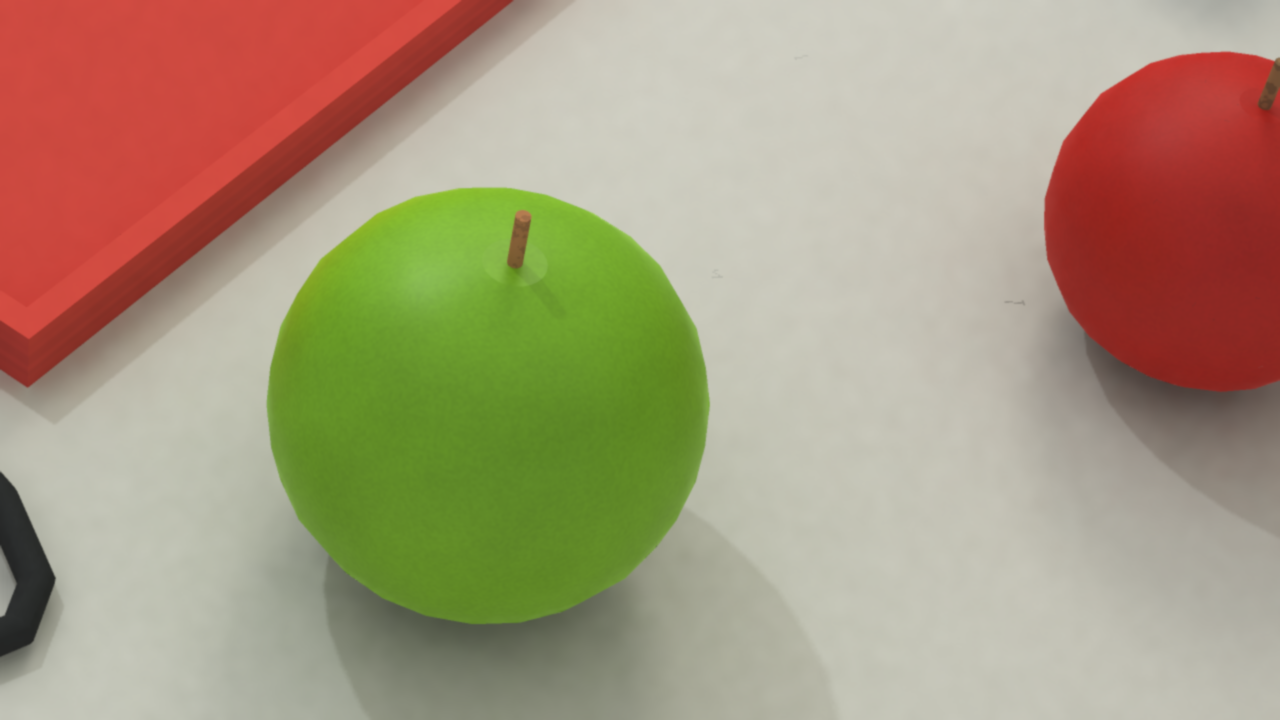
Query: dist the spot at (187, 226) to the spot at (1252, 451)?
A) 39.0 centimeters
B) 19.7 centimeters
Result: B
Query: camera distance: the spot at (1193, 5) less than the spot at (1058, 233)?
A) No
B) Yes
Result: A
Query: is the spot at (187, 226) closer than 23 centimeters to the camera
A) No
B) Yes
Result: A
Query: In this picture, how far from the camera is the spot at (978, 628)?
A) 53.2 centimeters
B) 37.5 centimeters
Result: A
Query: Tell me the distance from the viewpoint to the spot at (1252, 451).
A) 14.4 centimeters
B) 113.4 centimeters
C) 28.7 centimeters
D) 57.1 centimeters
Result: D
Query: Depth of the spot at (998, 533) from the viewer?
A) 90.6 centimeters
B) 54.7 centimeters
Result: B
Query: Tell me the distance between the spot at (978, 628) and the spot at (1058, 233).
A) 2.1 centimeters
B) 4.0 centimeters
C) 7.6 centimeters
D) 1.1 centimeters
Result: C
